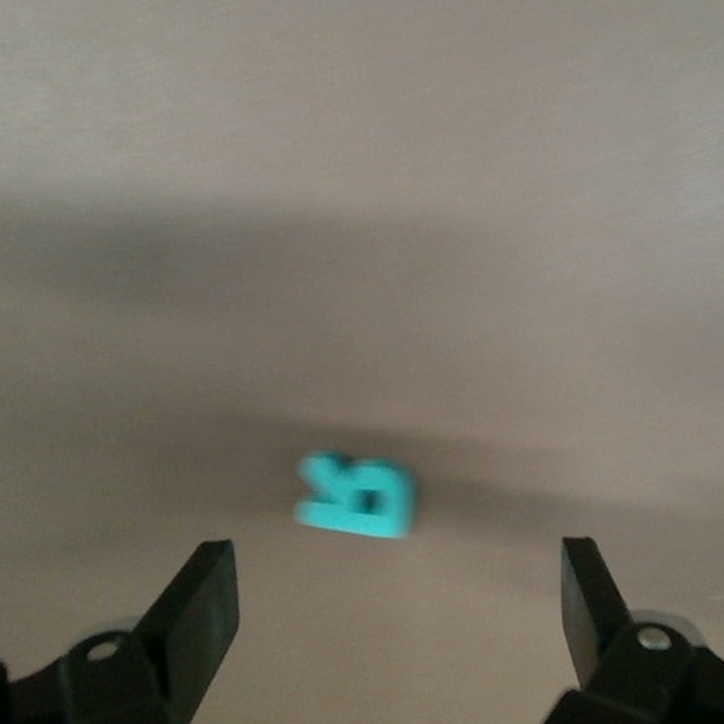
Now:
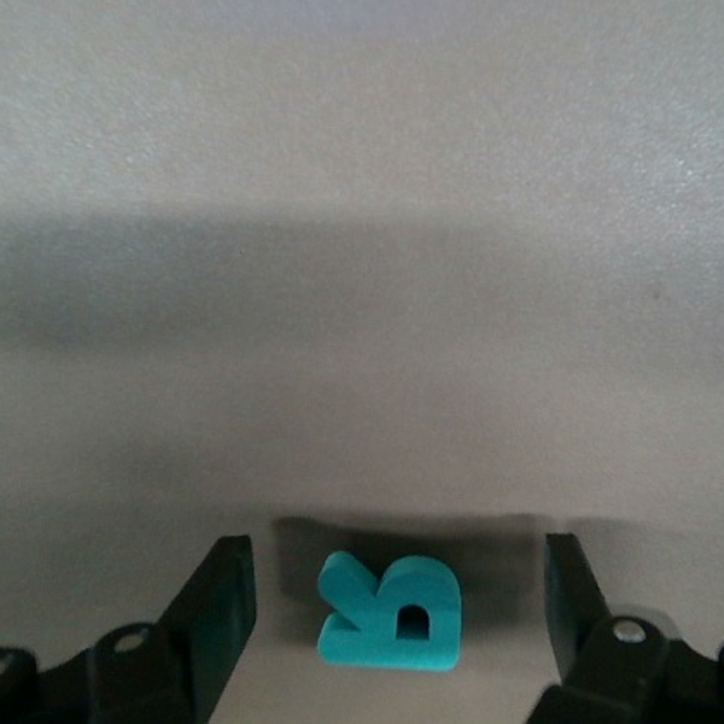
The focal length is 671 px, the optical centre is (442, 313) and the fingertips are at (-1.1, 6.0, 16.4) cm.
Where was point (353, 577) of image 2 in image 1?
[328, 469]
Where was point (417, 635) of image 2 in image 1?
[377, 505]
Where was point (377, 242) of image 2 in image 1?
[371, 239]
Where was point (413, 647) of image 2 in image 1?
[375, 520]
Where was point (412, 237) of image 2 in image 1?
[404, 236]
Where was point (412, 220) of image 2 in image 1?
[402, 221]
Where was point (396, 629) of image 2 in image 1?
[361, 506]
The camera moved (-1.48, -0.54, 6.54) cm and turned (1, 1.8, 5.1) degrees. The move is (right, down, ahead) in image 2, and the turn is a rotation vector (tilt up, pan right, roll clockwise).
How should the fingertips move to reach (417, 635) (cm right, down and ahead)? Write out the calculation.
Same point in image 1: (377, 505)
Lens distortion: small
Without the rotation = (377, 505) rotated by (-1, -1.8, -5.1) degrees = (373, 524)
Shift in y = 524 − 635 = -111 px
Pixels from centre = 524 − 313 = 211 px
Depth = (focal length × move down − pixels from centre × move ahead) ÷ shift = (671 × (-0.54) − 211 × 6.54) ÷ (-111) = (-362.34 − 1379.94) ÷ (-111) = -1742.28 ÷ (-111) = 15.7 cm
Right of the camera = (x − centre x) × depth ÷ focal length = (417 − 442) × 15.7 ÷ 671 = -0.6 cm
Down from the camera = (y − centre y) × depth ÷ focal length = (635 − 313) × 15.7 ÷ 671 = 7.5 cm
From the fingertips = (right, down, depth) − fingertips = (-0.6, 7.5, 15.7) − (-1.1, 6.0, 16.4) = (0.5, 1.5, -0.7) cm
Would the fingertips close on that exact spot? maybe
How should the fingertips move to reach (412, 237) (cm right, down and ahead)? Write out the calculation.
Same point in image 1: (404, 236)
Lens distortion: small
Without the rotation = (404, 236) rotated by (-1, -1.8, -5.1) degrees = (377, 252)
Shift in x = 377 − 412 = -35 px
Pixels from centre = 377 − 442 = -65 px
Depth = (focal length × move right − pixels from centre × move ahead) ÷ shift = (671 × (-1.48) − (-65) × 6.54) ÷ (-35) = (-993.08 − (-425.1)) ÷ (-35) = -567.98 ÷ (-35) = 16.2 cm
Right of the camera = (x − centre x) × depth ÷ focal length = (412 − 442) × 16.2 ÷ 671 = -0.7 cm
Down from the camera = (y − centre y) × depth ÷ focal length = (237 − 313) × 16.2 ÷ 671 = -1.8 cm
From the fingertips = (right, down, depth) − fingertips = (-0.7, -1.8, 16.2) − (-1.1, 6.0, 16.4) = (0.4, -7.8, -0.2) cm
Would the fingertips close on that exact spot? no
